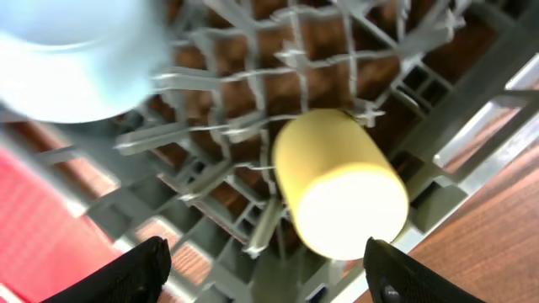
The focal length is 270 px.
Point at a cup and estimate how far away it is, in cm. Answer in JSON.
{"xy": [341, 185], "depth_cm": 13.0}
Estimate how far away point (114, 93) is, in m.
0.172
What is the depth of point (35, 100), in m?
0.159
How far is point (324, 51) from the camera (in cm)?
22.4
